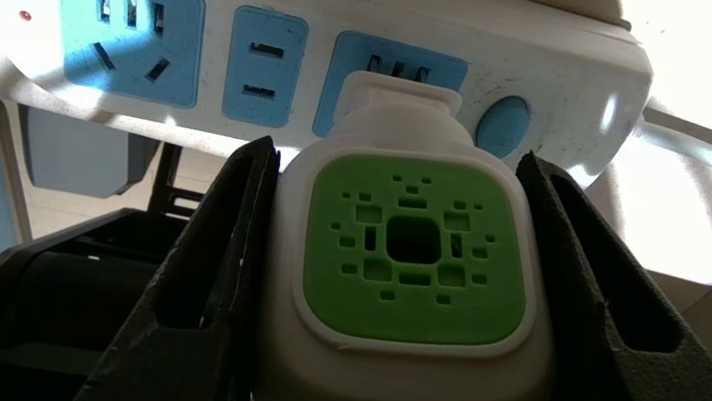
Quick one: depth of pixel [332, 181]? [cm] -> 8.8 centimeters
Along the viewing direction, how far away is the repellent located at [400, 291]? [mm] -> 79 millimeters
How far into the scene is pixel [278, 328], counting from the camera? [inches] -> 3.0 inches
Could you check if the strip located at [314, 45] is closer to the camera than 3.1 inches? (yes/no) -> No
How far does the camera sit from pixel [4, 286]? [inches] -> 14.6 inches
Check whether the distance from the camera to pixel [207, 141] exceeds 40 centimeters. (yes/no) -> No
